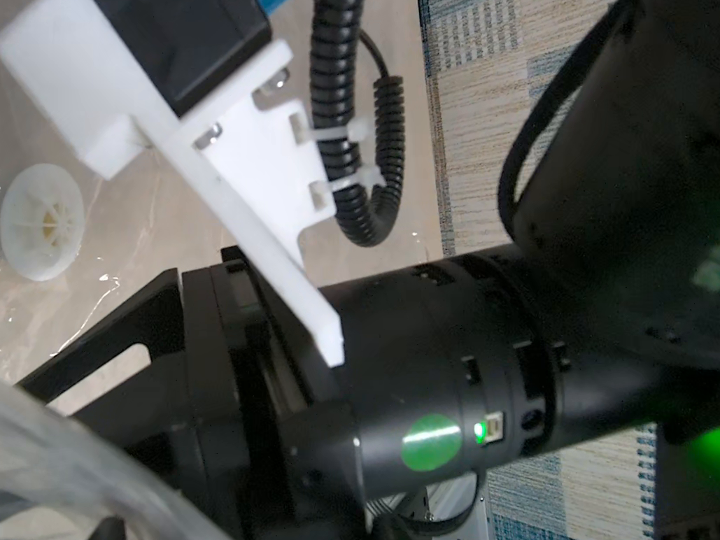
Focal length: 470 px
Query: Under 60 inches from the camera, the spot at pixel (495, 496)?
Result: yes
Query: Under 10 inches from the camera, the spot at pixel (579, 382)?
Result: yes
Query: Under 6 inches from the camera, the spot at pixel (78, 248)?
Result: no
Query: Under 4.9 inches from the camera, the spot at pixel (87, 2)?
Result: yes
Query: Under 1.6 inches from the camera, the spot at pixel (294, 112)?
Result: no
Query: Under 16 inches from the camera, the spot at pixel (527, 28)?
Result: no
